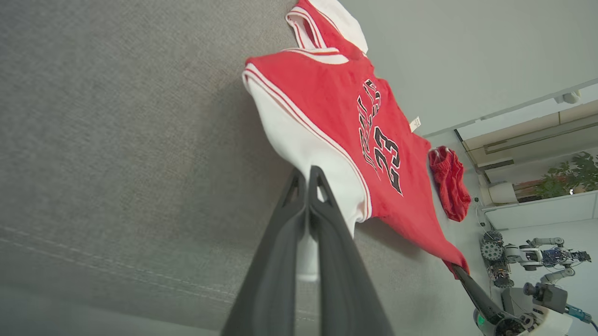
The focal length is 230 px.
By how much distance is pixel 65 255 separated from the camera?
0.383ft

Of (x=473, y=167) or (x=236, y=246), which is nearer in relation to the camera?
(x=236, y=246)

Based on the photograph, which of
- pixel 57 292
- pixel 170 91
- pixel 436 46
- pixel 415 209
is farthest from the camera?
pixel 436 46

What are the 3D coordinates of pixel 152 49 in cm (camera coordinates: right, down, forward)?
(-9.9, -7.6, 15.2)

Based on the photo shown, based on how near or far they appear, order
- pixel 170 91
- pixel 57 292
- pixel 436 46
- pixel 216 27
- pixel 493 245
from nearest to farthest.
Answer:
1. pixel 57 292
2. pixel 170 91
3. pixel 216 27
4. pixel 436 46
5. pixel 493 245

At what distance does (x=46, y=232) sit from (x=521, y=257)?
3319 millimetres

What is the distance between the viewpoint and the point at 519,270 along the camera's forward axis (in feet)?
7.809

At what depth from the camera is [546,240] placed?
2.327 m

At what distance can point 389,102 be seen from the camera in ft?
1.344

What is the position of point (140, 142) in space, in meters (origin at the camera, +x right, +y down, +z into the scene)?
(-0.099, -0.012, 0.141)

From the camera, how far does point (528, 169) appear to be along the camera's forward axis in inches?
136.30

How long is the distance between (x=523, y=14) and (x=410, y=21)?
0.954 ft

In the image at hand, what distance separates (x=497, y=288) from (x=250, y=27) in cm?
349.3

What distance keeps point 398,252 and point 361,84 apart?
245 mm

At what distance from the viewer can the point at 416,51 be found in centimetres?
72.1

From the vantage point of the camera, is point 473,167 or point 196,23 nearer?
point 196,23

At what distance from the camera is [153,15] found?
15.6 centimetres

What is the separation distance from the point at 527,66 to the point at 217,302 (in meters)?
1.024

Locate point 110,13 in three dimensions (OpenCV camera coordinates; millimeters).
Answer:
(-120, -94, 138)

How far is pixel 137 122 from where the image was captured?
14.1cm

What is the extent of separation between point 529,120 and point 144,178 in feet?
13.996

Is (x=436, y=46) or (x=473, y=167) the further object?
(x=473, y=167)

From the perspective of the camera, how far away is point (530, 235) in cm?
278.2
